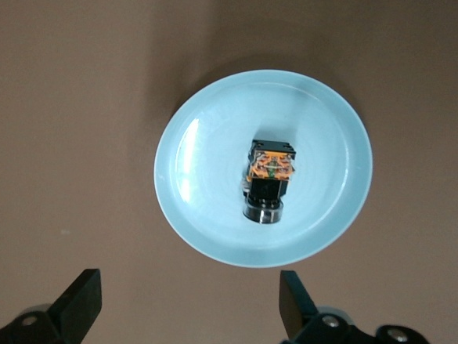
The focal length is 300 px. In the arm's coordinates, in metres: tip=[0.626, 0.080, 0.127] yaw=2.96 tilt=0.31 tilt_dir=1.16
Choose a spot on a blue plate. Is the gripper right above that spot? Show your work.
Blue plate: at (262, 104)
Spot straight below the gripper: (207, 189)
Error right in the image ≈ 0.046 m
Error up in the image ≈ 0.076 m
Image right, in the arm's axes = (cos(yaw), sin(yaw)) = (cos(2.96), sin(2.96)) = (-0.984, 0.181)
Image up, in the arm's axes = (-sin(yaw), cos(yaw)) = (-0.181, -0.984)
Move = error right × image right + error up × image up = 0.046 × (-0.984, 0.181) + 0.076 × (-0.181, -0.984) = (-0.059, -0.066) m
New position = tip + move = (0.626, 0.080) + (-0.059, -0.066) = (0.567, 0.014) m
Distance to move = √((-0.059)² + (-0.066)²) = 0.089 m
Lined up (within 0.02 m)? 0.089 ≥ 0.02, so no
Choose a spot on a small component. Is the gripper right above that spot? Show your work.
Small component: at (271, 168)
Spot straight below the gripper: (207, 189)
Error right in the image ≈ 0.052 m
Error up in the image ≈ 0.030 m
Image right, in the arm's axes = (cos(yaw), sin(yaw)) = (cos(2.96), sin(2.96)) = (-0.984, 0.181)
Image up, in the arm's axes = (-sin(yaw), cos(yaw)) = (-0.181, -0.984)
Move = error right × image right + error up × image up = 0.052 × (-0.984, 0.181) + 0.030 × (-0.181, -0.984) = (-0.057, -0.020) m
New position = tip + move = (0.626, 0.080) + (-0.057, -0.020) = (0.569, 0.060) m
Distance to move = √((-0.057)² + (-0.020)²) = 0.060 m
Lined up (within 0.02 m)? 0.060 ≥ 0.02, so no
